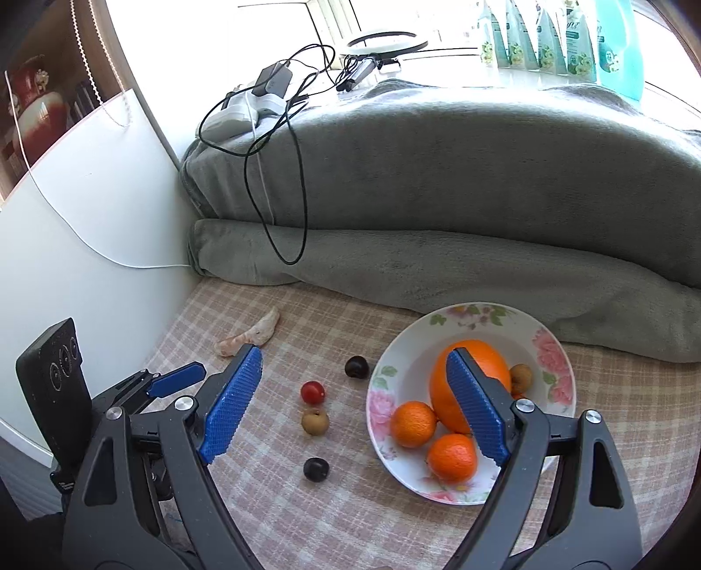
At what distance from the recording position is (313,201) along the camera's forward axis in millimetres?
315

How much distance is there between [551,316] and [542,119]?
0.17 meters

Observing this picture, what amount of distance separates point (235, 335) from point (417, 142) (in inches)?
13.00

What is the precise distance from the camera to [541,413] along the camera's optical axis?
0.06 m

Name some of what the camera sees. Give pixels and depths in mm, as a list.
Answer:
- plate (386,399): 213 mm

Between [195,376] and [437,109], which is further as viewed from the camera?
[195,376]

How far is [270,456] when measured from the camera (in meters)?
0.22

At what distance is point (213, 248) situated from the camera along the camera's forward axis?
0.42 meters

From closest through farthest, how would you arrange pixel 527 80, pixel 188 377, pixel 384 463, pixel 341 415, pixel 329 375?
pixel 384 463
pixel 188 377
pixel 341 415
pixel 329 375
pixel 527 80

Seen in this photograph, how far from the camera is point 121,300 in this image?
1.131 ft

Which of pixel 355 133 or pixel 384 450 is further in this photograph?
pixel 355 133

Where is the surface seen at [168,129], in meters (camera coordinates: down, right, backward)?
(-0.267, -0.333, -0.351)

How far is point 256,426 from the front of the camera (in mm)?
251

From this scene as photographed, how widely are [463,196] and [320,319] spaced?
0.704 feet

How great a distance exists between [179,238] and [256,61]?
1.481 feet

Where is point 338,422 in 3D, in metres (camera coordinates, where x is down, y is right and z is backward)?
(0.141, -0.013, -0.235)

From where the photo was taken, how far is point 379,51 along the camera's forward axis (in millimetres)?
468

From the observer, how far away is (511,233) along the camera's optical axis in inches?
8.70
